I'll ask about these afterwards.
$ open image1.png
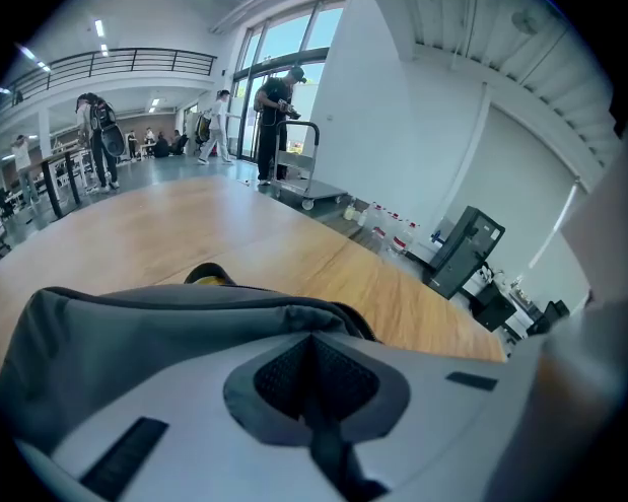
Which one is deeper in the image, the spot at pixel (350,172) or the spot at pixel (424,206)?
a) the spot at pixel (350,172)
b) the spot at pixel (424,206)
a)
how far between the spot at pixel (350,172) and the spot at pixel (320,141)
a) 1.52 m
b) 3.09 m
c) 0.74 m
c)
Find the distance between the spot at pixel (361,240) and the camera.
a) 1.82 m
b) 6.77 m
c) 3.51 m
a)
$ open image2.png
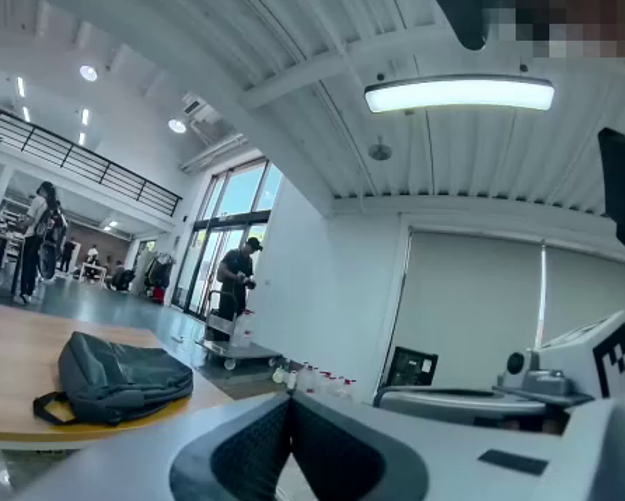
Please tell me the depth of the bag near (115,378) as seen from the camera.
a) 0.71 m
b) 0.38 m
b)
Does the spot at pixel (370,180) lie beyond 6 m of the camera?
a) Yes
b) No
b)
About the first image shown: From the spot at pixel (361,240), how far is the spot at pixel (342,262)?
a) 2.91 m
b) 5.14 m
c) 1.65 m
c)
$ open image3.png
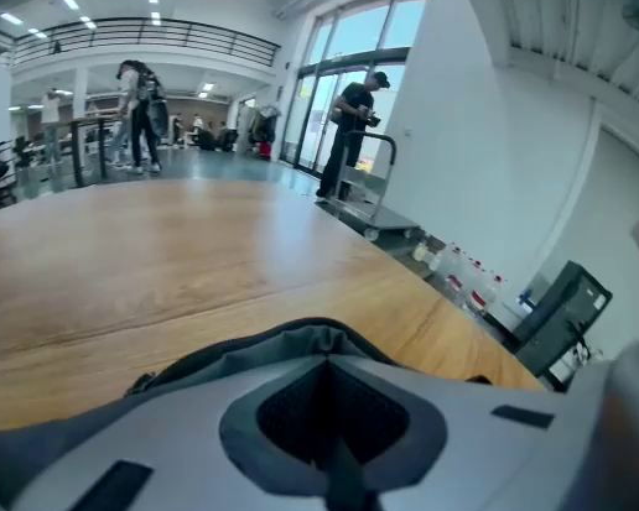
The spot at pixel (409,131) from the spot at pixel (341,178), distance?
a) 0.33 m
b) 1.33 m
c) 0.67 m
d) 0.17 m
b)
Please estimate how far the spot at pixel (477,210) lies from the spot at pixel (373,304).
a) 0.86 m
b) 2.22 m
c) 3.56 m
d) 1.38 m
b)
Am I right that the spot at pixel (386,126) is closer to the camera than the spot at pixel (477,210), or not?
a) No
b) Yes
a)
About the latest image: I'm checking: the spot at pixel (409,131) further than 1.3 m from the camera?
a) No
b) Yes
b)
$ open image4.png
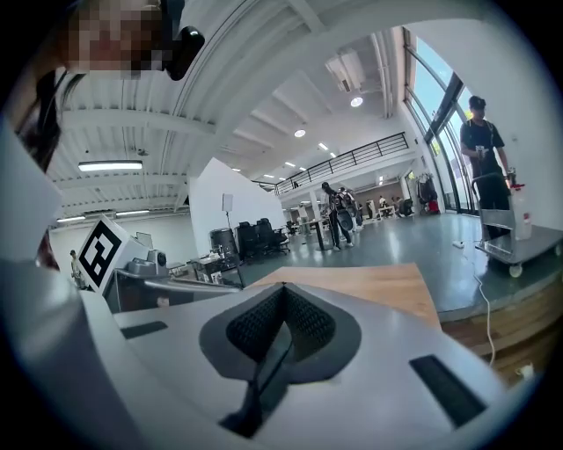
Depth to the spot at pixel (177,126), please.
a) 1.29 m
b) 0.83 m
a)
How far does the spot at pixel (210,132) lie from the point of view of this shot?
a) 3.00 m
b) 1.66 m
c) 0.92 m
b)
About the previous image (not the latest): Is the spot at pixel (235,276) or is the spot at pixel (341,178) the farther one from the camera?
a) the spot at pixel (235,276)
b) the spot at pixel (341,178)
b)
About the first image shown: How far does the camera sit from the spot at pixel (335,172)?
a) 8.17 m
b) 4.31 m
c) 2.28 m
c)
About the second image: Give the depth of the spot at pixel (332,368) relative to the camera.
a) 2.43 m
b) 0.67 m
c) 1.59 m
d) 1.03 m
a)
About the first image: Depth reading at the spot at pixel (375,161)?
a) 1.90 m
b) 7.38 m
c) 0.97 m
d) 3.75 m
a)
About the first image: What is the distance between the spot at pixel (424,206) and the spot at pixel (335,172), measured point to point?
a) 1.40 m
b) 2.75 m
a)
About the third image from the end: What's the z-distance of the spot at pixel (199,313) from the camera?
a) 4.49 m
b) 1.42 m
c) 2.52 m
a)
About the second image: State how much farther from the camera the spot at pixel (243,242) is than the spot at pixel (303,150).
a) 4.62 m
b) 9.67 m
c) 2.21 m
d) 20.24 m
c)
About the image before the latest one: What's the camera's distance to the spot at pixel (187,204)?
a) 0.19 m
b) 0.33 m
b)
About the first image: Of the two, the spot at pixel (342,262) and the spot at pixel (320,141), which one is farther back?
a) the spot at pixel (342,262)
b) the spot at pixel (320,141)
b)
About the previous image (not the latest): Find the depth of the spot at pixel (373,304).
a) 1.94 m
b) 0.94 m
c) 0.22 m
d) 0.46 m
c)
